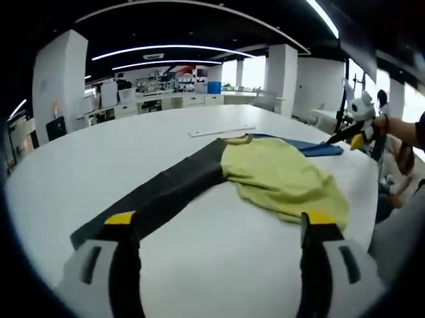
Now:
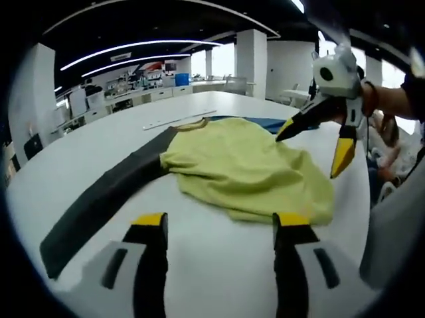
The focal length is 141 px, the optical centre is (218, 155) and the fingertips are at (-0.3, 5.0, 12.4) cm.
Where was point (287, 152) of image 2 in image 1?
[319, 174]
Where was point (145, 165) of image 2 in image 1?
[208, 172]
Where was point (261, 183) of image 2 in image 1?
[302, 196]
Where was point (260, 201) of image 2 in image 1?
[301, 208]
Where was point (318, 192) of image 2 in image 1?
[338, 207]
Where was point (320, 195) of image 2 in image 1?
[340, 209]
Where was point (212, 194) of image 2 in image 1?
[268, 201]
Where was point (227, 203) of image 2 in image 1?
[278, 208]
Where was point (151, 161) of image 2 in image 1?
[213, 169]
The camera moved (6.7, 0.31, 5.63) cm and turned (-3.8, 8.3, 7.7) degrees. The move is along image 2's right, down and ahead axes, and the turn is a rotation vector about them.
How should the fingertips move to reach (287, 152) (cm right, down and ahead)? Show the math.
Match in image 1: (319, 174)
Lens distortion: too large to triangulate
Estimated depth ≈ 22.5 cm
Right of the camera ≈ 12.1 cm
Down from the camera ≈ -0.6 cm
From the fingertips = (right, down, depth) - fingertips = (12.1, -0.6, 22.5) - (-0.3, 5.0, 12.4) = (12.4, -5.6, 10.1) cm
Between the fingers? no
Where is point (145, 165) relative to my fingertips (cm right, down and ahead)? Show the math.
Match in image 1: (208, 172)
Lens distortion: too large to triangulate
Estimated depth ≈ 21.0 cm
Right of the camera ≈ -12.1 cm
Down from the camera ≈ 1.6 cm
From the fingertips = (right, down, depth) - fingertips = (-12.1, 1.6, 21.0) - (-0.3, 5.0, 12.4) = (-11.8, -3.4, 8.6) cm
Between the fingers? no
